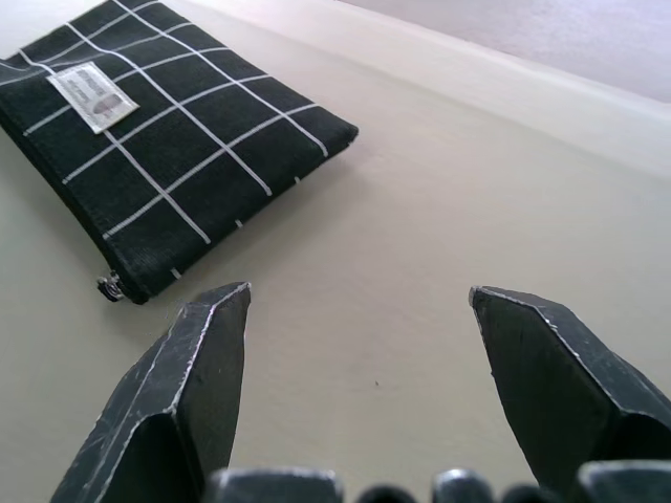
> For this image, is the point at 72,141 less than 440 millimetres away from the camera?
Yes
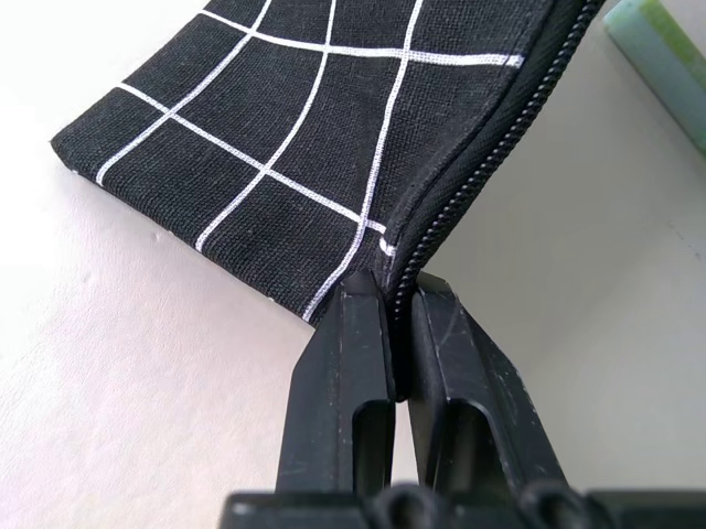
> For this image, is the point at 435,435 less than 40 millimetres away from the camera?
No
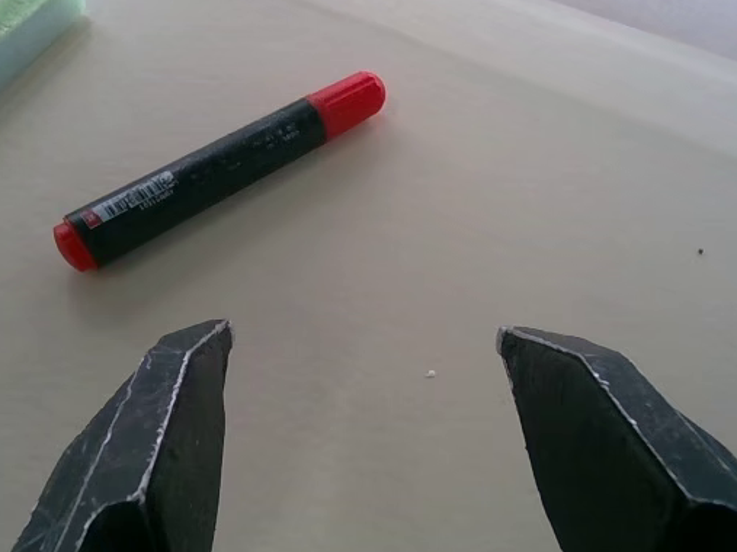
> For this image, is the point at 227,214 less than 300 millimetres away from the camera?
Yes
